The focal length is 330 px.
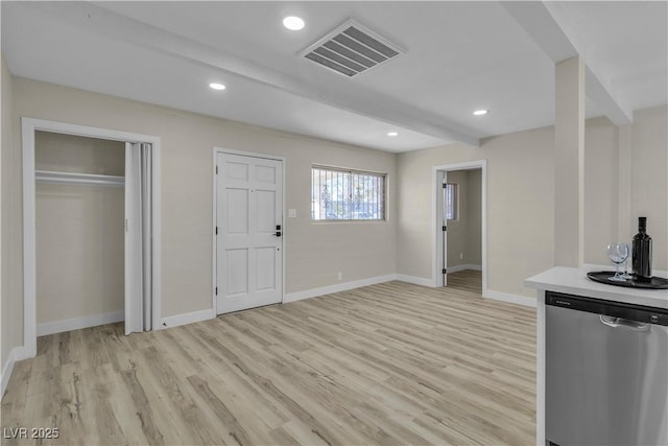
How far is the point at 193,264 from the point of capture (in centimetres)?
393

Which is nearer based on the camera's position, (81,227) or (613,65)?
(613,65)

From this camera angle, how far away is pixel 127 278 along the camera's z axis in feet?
11.4

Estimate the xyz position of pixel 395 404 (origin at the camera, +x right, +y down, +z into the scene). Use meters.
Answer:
(0.41, 1.21, 2.20)

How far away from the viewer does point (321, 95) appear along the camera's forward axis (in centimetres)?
305

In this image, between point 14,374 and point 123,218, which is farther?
point 123,218

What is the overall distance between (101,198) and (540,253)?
5649mm

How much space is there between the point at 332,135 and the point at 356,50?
2.53 m

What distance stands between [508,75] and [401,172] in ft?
11.6

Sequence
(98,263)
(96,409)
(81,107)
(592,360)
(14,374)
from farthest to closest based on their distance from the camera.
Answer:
1. (98,263)
2. (81,107)
3. (14,374)
4. (96,409)
5. (592,360)

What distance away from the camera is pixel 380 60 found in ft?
8.47

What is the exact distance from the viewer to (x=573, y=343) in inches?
61.1

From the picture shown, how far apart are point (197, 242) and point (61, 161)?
5.43ft

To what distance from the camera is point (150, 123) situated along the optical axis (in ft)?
11.8

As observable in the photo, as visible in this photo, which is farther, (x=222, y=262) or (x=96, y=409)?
(x=222, y=262)

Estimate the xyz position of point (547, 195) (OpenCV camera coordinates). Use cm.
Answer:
(292, -37, 452)

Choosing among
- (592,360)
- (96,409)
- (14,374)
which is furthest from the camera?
(14,374)

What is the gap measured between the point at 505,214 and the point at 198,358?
14.7 ft

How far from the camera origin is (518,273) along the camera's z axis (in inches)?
189

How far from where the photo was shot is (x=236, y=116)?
405 centimetres

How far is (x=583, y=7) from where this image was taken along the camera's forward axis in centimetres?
195

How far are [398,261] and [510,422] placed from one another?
4.49 m

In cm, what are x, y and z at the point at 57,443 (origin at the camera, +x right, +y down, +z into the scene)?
(-152, 122, 183)
